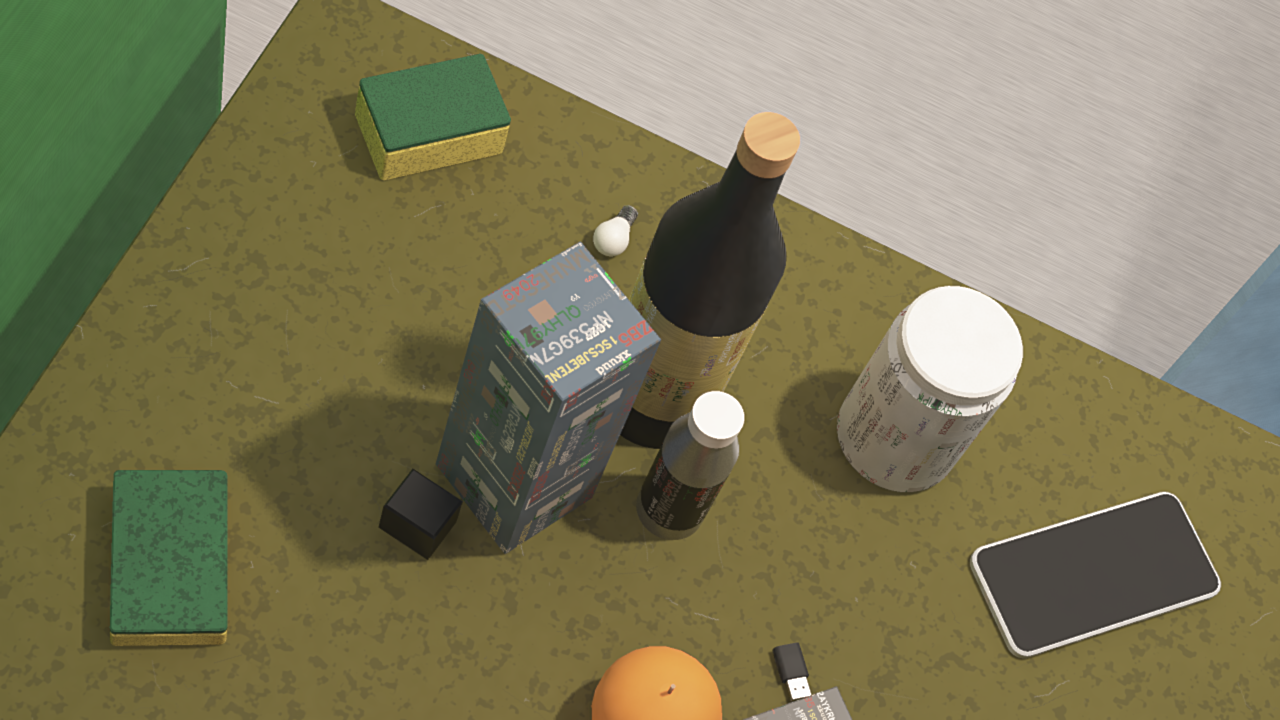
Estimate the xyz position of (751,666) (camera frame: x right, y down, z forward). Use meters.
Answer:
(0.067, 0.186, 1.322)

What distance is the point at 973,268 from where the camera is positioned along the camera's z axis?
2.52 metres

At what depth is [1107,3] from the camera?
2.75 m

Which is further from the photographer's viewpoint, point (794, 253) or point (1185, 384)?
point (1185, 384)

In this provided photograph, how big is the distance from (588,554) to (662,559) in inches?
1.82

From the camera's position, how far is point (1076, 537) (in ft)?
4.59

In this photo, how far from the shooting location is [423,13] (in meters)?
2.53

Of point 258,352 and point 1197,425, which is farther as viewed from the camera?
point 1197,425

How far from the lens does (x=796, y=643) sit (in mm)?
1325

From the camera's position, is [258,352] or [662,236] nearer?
[662,236]

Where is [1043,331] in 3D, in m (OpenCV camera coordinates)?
(0.273, -0.019, 1.478)

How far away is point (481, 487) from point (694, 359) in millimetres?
150

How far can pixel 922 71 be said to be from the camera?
103.87 inches

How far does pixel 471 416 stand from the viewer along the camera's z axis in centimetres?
125.5

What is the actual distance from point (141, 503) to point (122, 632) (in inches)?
3.11

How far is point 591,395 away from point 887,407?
23.4cm

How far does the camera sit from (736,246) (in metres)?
1.19

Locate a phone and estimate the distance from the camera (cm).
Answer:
(1094, 574), 138.9 cm

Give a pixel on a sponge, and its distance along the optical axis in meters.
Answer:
(169, 558), 1.254 meters
